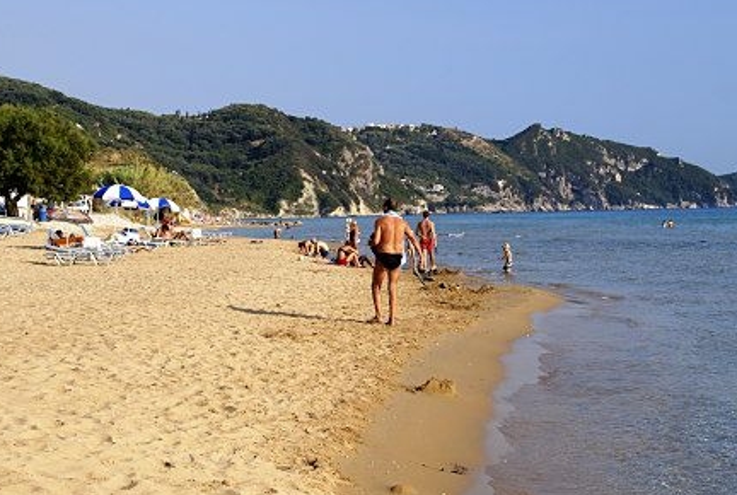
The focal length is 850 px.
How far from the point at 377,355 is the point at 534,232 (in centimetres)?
6508

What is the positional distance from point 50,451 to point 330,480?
198cm

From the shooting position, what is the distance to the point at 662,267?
110 ft

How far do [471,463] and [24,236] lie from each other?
34.8 metres

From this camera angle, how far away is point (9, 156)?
48.7 meters

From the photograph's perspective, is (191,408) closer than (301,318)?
Yes

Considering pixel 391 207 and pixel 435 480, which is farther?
pixel 391 207

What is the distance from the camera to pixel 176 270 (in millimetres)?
23639

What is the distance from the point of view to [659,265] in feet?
114

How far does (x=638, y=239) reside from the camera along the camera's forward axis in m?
59.8

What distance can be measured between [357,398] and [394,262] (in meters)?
4.87

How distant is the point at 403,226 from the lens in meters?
13.2

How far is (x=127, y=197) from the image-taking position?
132 feet

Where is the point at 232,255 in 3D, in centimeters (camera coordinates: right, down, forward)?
(-533, 30, 3314)

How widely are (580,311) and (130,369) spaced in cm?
1259

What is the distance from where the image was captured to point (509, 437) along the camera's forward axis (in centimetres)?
829

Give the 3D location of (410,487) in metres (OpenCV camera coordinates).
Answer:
(0.31, 1.79, 6.33)

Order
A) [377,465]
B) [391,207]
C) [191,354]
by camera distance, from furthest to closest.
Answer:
[391,207]
[191,354]
[377,465]

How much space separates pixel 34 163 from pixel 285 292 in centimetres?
3618

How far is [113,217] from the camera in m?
67.4

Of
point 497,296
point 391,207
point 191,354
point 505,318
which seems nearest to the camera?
point 191,354

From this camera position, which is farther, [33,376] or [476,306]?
[476,306]

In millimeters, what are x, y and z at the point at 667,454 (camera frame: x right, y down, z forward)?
(2692, 1865, 7683)
